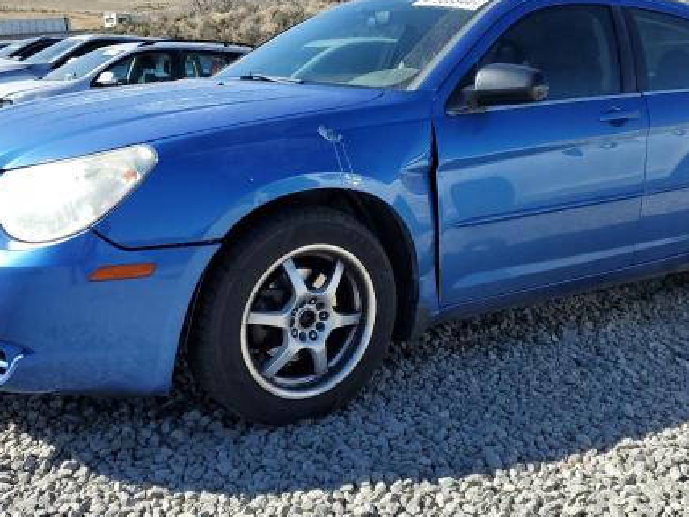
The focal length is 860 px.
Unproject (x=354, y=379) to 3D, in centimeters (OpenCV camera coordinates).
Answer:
(4, 45, 325)

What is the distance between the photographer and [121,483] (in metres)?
2.80

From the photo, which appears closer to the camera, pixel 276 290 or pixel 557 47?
pixel 276 290

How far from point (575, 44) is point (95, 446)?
106 inches

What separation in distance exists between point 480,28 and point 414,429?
5.51 ft

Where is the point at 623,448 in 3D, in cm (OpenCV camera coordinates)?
(99, 67, 307)

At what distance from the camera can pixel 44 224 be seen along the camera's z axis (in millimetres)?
2742

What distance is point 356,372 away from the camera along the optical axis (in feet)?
10.7

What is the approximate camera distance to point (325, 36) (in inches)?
164

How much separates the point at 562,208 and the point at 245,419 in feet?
5.36

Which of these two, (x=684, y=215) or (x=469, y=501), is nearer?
(x=469, y=501)

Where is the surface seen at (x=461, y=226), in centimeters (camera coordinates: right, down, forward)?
(46, -13, 341)

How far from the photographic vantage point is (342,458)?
2965mm

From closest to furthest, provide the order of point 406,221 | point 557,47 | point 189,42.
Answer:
point 406,221
point 557,47
point 189,42

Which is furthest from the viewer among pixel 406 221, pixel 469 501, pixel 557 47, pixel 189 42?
pixel 189 42

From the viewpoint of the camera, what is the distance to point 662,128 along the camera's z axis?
160 inches

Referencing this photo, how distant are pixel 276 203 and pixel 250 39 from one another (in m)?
32.6

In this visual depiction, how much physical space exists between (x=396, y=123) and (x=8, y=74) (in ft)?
40.0

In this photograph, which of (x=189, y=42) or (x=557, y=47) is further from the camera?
(x=189, y=42)

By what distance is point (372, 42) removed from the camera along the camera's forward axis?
12.8 feet

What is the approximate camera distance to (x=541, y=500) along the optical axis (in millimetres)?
2726

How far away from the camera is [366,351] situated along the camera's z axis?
325cm

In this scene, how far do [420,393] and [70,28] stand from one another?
186 feet
